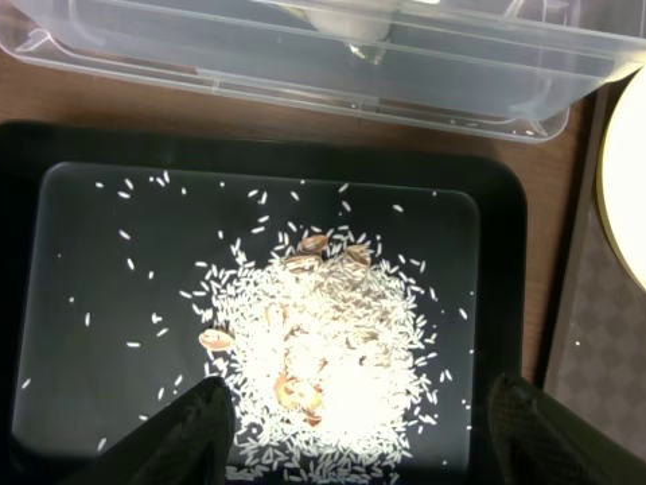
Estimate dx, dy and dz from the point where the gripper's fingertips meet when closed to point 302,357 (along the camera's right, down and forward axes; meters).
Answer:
(-0.018, 0.029, 0.145)

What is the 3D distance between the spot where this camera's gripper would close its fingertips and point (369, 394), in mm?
153

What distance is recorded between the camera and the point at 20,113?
258mm

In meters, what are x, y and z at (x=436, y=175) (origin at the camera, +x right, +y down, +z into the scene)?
(0.063, -0.037, 0.237)

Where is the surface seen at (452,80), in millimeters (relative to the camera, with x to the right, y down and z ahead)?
(64, -80, 210)

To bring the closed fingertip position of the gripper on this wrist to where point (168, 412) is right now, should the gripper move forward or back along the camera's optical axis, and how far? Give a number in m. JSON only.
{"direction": "back", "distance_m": 0.020}

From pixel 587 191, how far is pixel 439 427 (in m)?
0.161

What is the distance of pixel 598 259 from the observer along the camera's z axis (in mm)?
243

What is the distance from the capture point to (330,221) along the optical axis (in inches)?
9.73

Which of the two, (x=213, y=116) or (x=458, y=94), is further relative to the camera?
(x=213, y=116)

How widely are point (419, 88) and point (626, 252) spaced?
0.497ft

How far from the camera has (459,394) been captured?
0.239 m

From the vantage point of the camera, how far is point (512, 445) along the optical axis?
0.082m

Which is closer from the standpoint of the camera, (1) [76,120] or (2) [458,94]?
(2) [458,94]

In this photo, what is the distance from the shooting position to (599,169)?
0.240 m

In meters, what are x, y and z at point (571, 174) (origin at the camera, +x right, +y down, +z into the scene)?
(0.148, -0.041, 0.248)

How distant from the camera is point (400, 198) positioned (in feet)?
0.814

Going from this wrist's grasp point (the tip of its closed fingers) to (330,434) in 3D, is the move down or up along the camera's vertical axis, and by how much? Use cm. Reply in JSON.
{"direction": "down", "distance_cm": 7.1}

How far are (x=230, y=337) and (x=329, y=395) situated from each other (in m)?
0.062

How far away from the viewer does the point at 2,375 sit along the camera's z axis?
0.239m

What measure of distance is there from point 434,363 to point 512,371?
4.3 centimetres

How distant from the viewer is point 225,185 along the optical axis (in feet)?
0.821

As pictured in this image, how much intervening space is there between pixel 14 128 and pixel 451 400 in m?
0.261

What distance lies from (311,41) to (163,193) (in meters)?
0.118
